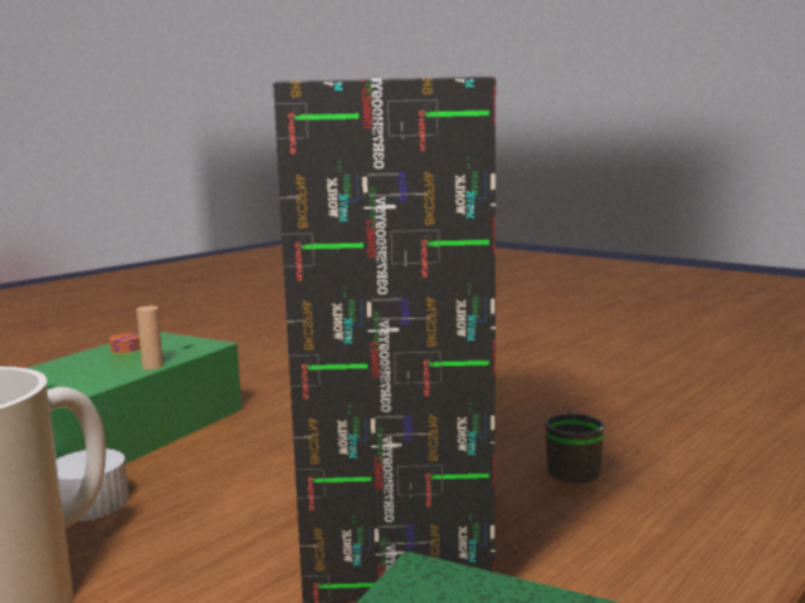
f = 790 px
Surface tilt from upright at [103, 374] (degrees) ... 90
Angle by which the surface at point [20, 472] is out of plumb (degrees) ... 0
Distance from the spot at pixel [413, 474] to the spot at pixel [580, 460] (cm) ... 16.3
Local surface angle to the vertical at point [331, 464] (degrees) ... 0
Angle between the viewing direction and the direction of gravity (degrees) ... 78
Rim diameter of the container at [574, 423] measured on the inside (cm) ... 3.2
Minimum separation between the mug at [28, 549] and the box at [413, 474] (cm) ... 10.8
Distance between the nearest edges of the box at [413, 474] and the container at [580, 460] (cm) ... 4.9
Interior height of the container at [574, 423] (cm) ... 2.5
